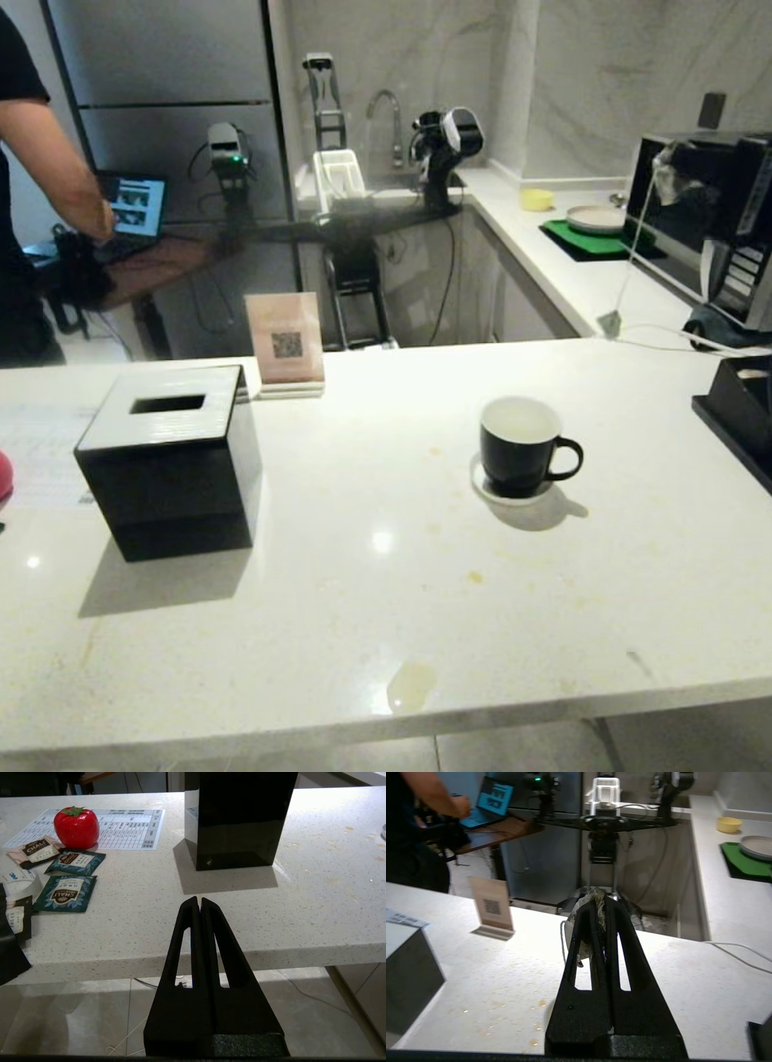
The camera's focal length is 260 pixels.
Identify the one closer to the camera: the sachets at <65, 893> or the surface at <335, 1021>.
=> the sachets at <65, 893>
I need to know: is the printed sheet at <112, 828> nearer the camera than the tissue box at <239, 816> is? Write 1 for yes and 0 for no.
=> 0
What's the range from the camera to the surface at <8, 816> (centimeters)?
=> about 60.2cm
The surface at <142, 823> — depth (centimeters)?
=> about 58.6cm
